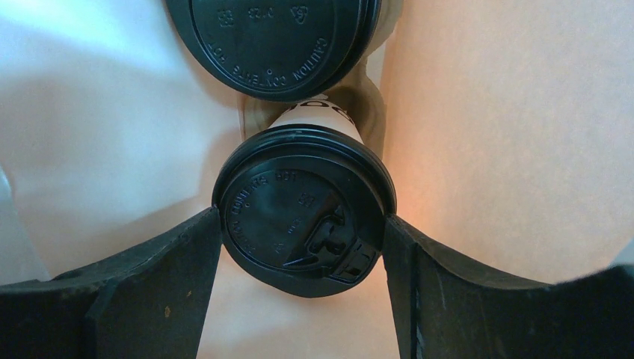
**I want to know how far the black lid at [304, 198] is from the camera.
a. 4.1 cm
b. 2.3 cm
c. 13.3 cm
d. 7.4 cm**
c. 13.3 cm

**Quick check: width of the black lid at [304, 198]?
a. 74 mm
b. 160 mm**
a. 74 mm

